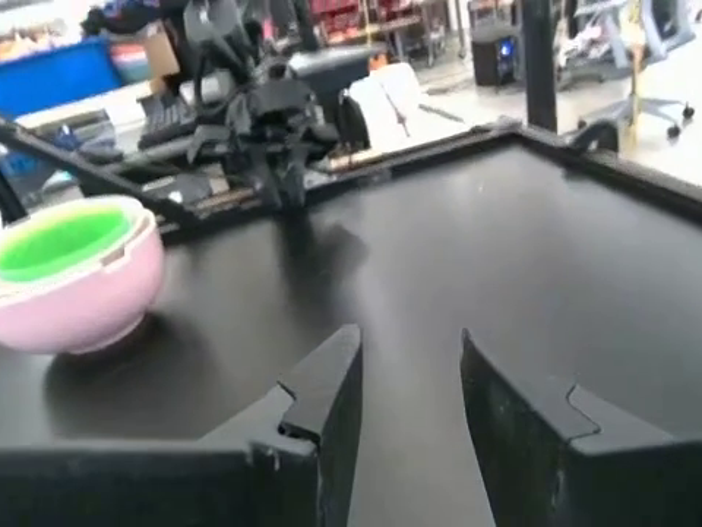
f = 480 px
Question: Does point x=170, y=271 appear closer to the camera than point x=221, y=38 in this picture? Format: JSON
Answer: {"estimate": false}

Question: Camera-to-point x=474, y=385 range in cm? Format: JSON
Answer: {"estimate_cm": 7.4}

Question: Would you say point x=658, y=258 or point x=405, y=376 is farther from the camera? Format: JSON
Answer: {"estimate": "point x=658, y=258"}

